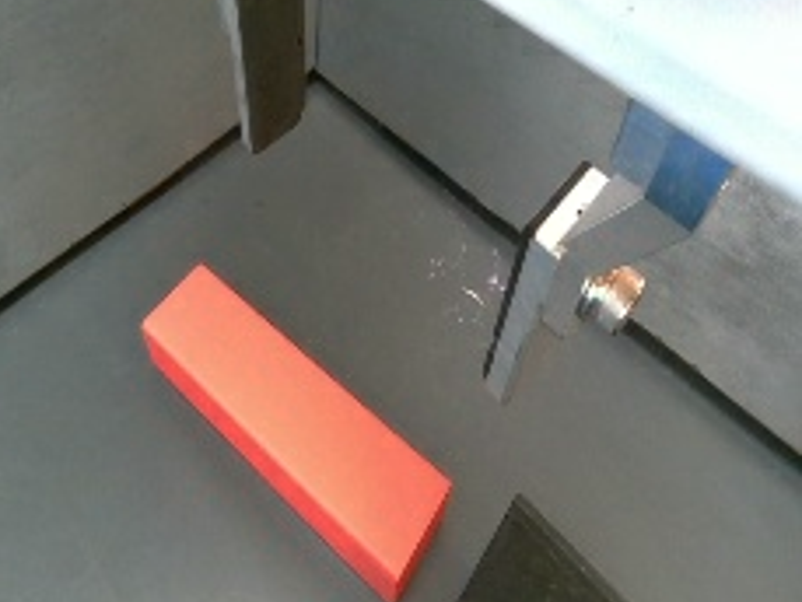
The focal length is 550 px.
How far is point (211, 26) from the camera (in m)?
0.35
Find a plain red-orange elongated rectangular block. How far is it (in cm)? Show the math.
Location: (348, 474)
Edge pixels: (170, 294), (423, 547)
Span in pixels = √((423 - 170)² + (547 - 294)²) = 358 px
Physical span ≈ 15.1 cm
Distance = focal length × physical span / span in pixels = 550 × 15.1 / 358 = 23.2 cm
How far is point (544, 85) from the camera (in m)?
0.31
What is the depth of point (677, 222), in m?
0.09
